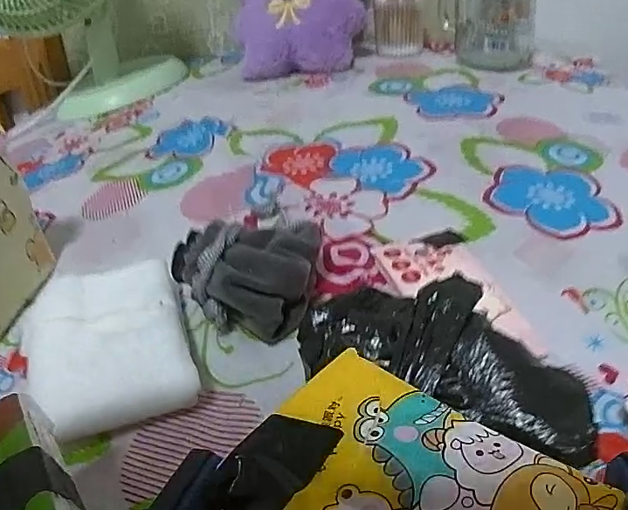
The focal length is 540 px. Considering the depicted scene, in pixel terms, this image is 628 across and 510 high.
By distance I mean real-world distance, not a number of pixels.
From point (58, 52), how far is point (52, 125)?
213 millimetres

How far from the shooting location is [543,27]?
0.58m

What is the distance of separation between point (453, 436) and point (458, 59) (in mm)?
504

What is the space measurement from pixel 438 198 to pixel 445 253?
0.07 meters

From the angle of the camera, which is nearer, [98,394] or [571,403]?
[571,403]

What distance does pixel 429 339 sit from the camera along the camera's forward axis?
166mm

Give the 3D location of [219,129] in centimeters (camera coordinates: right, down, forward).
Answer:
(-8.1, -10.4, 43.8)

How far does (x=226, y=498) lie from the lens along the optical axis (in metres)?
0.10

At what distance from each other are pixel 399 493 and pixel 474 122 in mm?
350

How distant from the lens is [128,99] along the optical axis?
1.835 feet

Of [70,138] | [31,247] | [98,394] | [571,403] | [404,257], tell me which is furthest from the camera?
[70,138]

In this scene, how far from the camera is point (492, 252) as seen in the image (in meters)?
0.25

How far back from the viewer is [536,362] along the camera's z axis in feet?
0.52

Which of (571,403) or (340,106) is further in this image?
(340,106)

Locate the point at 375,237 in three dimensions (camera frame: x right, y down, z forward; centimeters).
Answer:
(3.1, -0.9, 27.5)

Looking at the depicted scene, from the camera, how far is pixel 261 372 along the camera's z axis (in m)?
0.21

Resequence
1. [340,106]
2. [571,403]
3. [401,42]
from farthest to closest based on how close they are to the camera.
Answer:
[401,42] → [340,106] → [571,403]

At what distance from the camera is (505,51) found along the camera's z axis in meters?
0.48

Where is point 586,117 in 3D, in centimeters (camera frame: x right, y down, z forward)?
(21.5, -11.8, 38.7)

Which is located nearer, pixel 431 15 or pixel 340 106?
pixel 340 106

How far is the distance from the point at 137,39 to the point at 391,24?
0.36 metres

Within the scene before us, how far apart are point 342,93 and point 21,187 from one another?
0.30m

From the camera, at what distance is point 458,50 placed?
51.4cm
